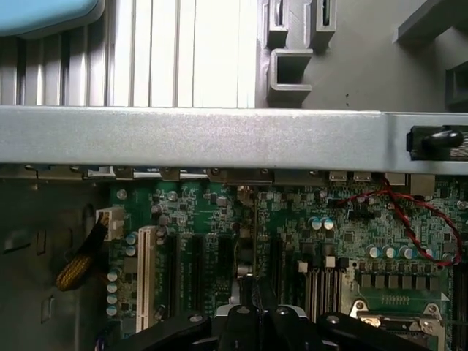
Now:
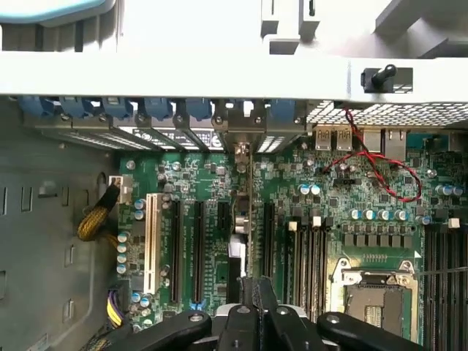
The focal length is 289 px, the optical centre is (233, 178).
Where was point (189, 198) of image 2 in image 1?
[186, 231]
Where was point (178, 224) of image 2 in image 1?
[174, 262]
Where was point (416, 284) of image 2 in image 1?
[443, 330]
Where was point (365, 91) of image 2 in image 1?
[413, 158]
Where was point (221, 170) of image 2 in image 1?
[222, 201]
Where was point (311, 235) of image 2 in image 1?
[324, 275]
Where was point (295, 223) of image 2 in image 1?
[305, 264]
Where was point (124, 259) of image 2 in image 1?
[115, 300]
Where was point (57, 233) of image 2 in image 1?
[31, 288]
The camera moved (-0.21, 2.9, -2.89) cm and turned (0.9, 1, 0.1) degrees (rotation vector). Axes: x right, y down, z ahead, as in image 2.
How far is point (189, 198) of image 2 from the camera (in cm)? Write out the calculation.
Same point in image 1: (186, 231)
Lens distortion: small
Corrected for the turn = (186, 231) rotated by (-0.9, -1, -0.1) degrees = (181, 236)
Disparity in y = 236 - 198 = 38 px
Pixels from centre = 236 - 178 = 58 px
Depth = (focal length * move down - pixels from centre * move ahead) / disparity = (289 * 2.9 - 58 * (-2.89)) / 38 = (838.1 - (-167.62)) / 38 = 1005.72 / 38 = 26.5 cm
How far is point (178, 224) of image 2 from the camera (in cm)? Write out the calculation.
Same point in image 1: (174, 262)
Lens distortion: small
Corrected for the turn = (174, 262) rotated by (-0.9, -1, -0.1) degrees = (169, 267)
Disparity in y = 267 - 224 = 43 px
Pixels from centre = 267 - 178 = 89 px
Depth = (focal length * move down - pixels from centre * move ahead) / disparity = (289 * 2.9 - 89 * (-2.89)) / 43 = (838.1 - (-257.21)) / 43 = 1095.31 / 43 = 25.5 cm
